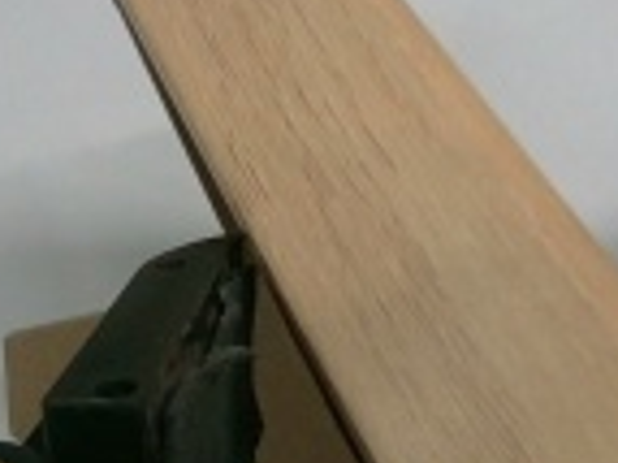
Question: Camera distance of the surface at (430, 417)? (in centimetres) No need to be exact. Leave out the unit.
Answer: 8

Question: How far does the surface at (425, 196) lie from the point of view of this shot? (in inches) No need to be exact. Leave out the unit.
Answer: 4

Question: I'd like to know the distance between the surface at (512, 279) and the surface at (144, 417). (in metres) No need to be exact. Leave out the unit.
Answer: 0.04

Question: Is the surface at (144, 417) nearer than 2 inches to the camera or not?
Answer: no

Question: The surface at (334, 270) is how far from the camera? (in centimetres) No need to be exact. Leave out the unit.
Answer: 9

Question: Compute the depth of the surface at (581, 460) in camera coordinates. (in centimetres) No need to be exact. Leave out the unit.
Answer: 8

